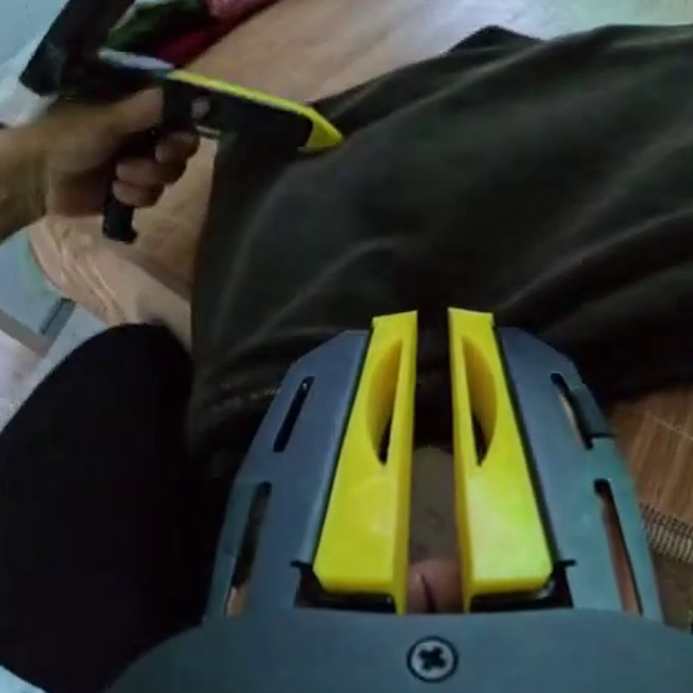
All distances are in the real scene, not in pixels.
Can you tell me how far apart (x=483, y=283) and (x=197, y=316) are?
182mm

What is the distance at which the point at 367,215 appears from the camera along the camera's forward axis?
0.224 meters

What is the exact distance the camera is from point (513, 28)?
35.9 cm

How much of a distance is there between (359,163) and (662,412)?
218mm

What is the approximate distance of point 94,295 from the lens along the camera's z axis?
52.1cm

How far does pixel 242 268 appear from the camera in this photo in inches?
9.69

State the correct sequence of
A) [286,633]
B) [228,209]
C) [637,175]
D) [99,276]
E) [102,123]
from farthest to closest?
[99,276] → [228,209] → [102,123] → [637,175] → [286,633]

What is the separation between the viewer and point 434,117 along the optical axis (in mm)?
246

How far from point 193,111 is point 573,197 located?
0.727 feet

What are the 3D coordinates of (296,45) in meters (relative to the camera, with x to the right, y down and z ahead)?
(-0.095, -0.436, 0.521)

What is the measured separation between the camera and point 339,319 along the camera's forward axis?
7.86 inches

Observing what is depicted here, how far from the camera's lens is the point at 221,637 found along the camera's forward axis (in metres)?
0.051

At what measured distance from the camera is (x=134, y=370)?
12.31 inches

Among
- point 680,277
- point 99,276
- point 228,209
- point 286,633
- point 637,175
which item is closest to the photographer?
point 286,633

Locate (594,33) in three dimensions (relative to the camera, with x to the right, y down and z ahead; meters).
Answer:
(0.178, -0.250, 0.227)

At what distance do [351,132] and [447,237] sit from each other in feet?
0.432

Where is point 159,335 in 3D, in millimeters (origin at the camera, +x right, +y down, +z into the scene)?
(-168, -10, 357)

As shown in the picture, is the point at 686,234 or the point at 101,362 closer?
the point at 686,234

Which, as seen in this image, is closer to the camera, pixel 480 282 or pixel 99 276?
pixel 480 282

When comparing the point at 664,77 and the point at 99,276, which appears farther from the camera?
the point at 99,276

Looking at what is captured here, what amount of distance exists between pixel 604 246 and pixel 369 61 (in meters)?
0.395

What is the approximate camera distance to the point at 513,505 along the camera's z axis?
66mm

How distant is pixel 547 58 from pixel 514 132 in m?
0.095
